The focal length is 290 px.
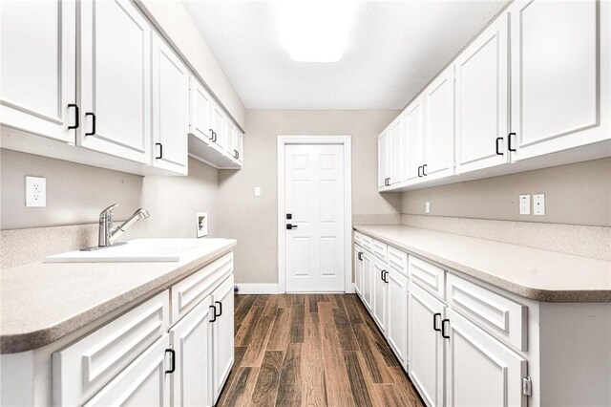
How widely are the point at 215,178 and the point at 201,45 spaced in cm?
174

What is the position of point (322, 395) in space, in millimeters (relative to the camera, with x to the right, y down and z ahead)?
(101, 1161, 1751)

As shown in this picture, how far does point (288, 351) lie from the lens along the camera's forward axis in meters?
2.27

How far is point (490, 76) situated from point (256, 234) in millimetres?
3019

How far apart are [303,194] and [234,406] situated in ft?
8.48

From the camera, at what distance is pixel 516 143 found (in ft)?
4.44

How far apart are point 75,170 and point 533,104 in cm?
211

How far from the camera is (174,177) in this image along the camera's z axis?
2395 mm

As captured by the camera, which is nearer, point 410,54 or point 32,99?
point 32,99

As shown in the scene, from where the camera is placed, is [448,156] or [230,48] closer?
[448,156]

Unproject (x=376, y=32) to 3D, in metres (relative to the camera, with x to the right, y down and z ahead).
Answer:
(0.53, -1.27, 2.14)

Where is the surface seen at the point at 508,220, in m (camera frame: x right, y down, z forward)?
(1.31, 0.11, 1.86)

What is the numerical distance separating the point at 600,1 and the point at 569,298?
99 cm

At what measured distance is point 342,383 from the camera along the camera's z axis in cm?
186

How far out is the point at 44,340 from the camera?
0.55 m

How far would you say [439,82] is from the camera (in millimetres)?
2074

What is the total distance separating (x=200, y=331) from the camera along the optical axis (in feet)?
4.49

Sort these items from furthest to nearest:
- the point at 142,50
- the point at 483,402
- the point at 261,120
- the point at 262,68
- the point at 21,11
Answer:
the point at 261,120
the point at 262,68
the point at 142,50
the point at 483,402
the point at 21,11

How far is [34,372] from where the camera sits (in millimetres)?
554

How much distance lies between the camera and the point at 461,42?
7.40ft

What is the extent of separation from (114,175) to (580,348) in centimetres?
215

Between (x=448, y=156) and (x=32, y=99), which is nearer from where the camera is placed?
(x=32, y=99)

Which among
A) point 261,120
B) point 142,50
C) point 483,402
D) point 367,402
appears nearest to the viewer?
point 483,402
